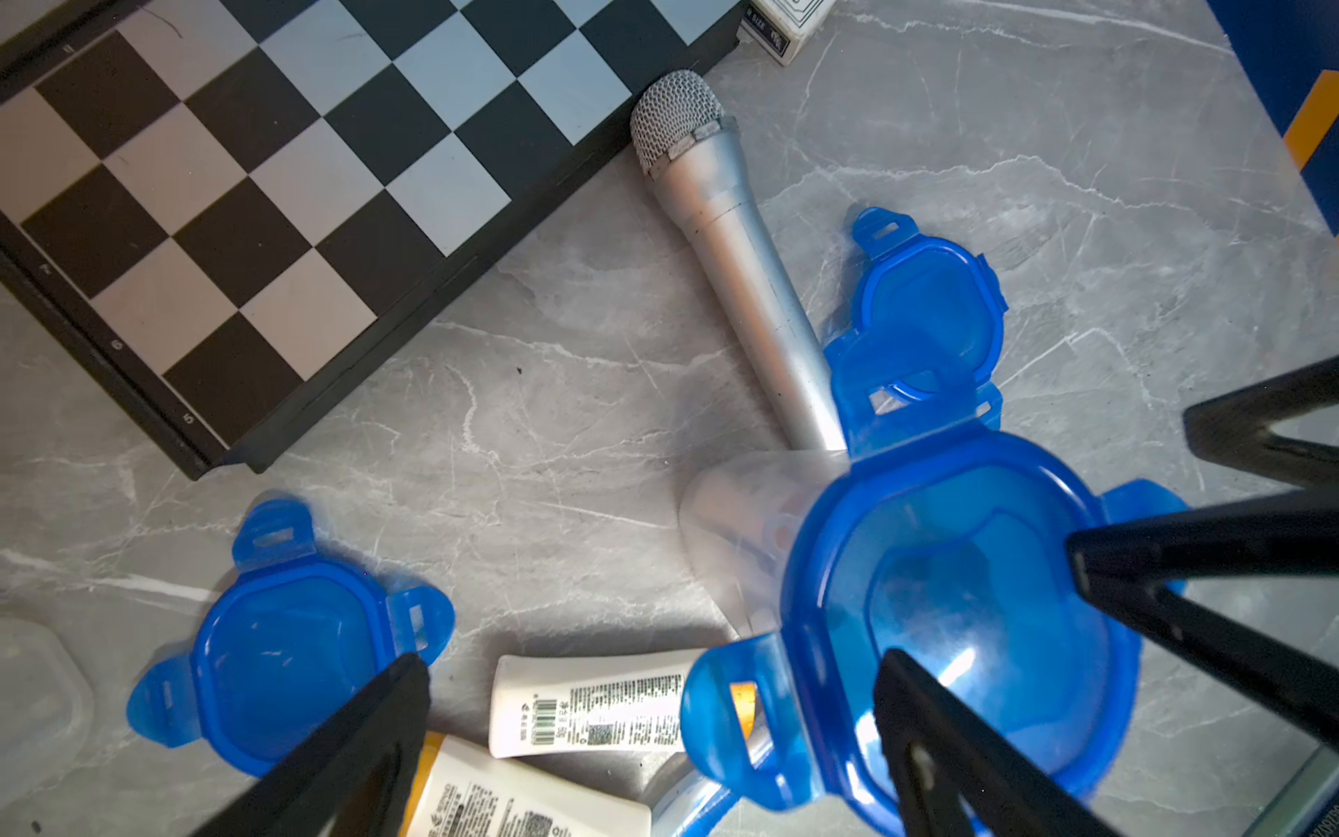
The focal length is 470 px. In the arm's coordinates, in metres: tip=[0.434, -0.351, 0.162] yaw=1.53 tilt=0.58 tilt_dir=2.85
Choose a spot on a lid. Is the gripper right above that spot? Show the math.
Lid: pixel (304, 629)
Going straight down, the gripper lands at: (609, 547)
Gap right in the image ≈ -0.133 m
Gap up in the image ≈ -0.027 m
Image right, in the arm's axes = (cos(yaw), sin(yaw)) = (cos(1.53), sin(1.53)) = (0.041, 0.999)
Image up, in the arm's axes = (-sin(yaw), cos(yaw)) = (-0.999, 0.041)
Move = gap right × image right + gap up × image up = -0.133 × (0.041, 0.999) + (-0.027) × (-0.999, 0.041) = (0.022, -0.134) m
Goal = tip + move = (0.434, -0.351) + (0.022, -0.134) = (0.456, -0.485) m
Length of the move = √(0.022² + (-0.134)²) = 0.136 m
Lined up (within 0.02 m)? 0.136 ≥ 0.02, so no
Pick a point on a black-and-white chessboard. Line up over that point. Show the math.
Black-and-white chessboard: pixel (272, 169)
Going straight down, the gripper lands at: (609, 547)
Gap right in the image ≈ -0.137 m
Gap up in the image ≈ 0.149 m
Image right, in the arm's axes = (cos(yaw), sin(yaw)) = (cos(1.53), sin(1.53)) = (0.041, 0.999)
Image up, in the arm's axes = (-sin(yaw), cos(yaw)) = (-0.999, 0.041)
Move = gap right × image right + gap up × image up = -0.137 × (0.041, 0.999) + 0.149 × (-0.999, 0.041) = (-0.154, -0.131) m
Goal = tip + move = (0.434, -0.351) + (-0.154, -0.131) = (0.280, -0.482) m
Length of the move = √((-0.154)² + (-0.131)²) = 0.202 m
Lined up to begin with (within 0.02 m)? 0.202 ≥ 0.02, so no
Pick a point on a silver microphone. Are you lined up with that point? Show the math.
Silver microphone: pixel (685, 134)
Going straight down, the gripper lands at: (609, 547)
Gap right in the image ≈ 0.029 m
Gap up in the image ≈ 0.172 m
Image right, in the arm's axes = (cos(yaw), sin(yaw)) = (cos(1.53), sin(1.53)) = (0.041, 0.999)
Image up, in the arm's axes = (-sin(yaw), cos(yaw)) = (-0.999, 0.041)
Move = gap right × image right + gap up × image up = 0.029 × (0.041, 0.999) + 0.172 × (-0.999, 0.041) = (-0.171, 0.036) m
Goal = tip + move = (0.434, -0.351) + (-0.171, 0.036) = (0.263, -0.315) m
Length of the move = √((-0.171)² + 0.036²) = 0.175 m
Lined up (within 0.02 m)? 0.175 ≥ 0.02, so no
